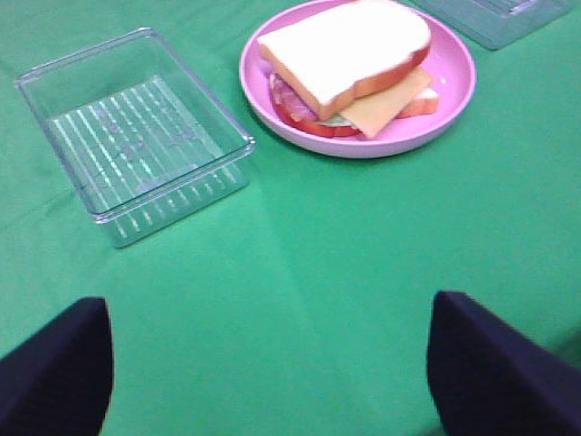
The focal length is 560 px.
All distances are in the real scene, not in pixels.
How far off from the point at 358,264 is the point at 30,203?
0.270 metres

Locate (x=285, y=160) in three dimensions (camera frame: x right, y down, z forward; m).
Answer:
(-0.004, -0.049, 0.484)

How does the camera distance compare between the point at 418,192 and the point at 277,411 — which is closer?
the point at 277,411

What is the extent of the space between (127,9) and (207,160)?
0.861 feet

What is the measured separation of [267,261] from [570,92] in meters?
0.333

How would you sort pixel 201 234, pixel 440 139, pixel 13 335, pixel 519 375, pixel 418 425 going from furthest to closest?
pixel 440 139, pixel 201 234, pixel 13 335, pixel 418 425, pixel 519 375

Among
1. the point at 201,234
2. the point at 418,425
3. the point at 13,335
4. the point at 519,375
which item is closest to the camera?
the point at 519,375

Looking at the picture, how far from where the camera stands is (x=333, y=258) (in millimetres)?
424

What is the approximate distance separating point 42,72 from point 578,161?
465 millimetres

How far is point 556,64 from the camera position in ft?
1.826

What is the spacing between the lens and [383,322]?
393 mm

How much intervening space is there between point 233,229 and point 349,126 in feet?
0.436

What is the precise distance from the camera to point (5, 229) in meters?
0.441

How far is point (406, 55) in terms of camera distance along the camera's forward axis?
0.480 meters

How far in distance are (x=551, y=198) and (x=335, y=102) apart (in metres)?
0.186

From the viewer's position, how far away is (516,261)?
16.62 inches

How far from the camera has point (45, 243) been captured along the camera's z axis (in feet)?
1.420

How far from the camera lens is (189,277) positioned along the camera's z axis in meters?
0.414

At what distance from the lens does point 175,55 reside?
497 millimetres

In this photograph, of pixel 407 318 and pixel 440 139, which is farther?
pixel 440 139

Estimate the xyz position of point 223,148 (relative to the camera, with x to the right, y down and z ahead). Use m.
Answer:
(-0.058, -0.060, 0.484)

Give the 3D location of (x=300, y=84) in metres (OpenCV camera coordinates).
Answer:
(0.008, -0.113, 0.470)

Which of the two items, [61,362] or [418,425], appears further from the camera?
[418,425]
